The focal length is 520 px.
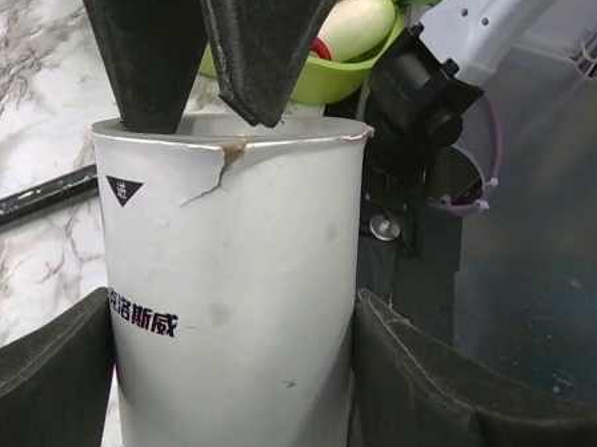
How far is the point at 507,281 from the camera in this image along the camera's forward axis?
51.9 centimetres

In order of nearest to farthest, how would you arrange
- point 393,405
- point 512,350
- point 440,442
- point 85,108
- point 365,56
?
point 440,442 < point 393,405 < point 512,350 < point 85,108 < point 365,56

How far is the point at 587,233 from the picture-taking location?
57.6cm

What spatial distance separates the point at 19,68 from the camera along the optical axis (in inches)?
20.87

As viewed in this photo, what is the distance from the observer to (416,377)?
0.088 metres

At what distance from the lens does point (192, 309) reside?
0.356 feet

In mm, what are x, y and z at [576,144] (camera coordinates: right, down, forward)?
(330, -94, 648)

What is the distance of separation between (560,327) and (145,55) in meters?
0.488

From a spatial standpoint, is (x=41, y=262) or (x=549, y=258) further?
(x=549, y=258)

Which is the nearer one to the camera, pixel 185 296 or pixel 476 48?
pixel 185 296

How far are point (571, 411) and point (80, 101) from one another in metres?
0.547

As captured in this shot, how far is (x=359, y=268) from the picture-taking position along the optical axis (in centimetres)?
49.3

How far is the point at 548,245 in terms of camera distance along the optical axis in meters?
0.556

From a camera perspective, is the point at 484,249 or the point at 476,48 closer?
the point at 476,48

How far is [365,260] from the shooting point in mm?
498

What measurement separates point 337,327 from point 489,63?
14.30 inches

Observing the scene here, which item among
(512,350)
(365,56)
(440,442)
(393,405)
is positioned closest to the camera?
(440,442)

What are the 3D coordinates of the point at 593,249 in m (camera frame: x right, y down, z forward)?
(0.307, 0.027, 0.566)

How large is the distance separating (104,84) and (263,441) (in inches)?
20.16

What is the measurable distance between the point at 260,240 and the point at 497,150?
0.562 meters

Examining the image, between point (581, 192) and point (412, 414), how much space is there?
0.600 metres

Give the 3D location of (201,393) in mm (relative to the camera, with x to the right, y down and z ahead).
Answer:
(-21, 37, 111)

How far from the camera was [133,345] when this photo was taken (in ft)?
0.386
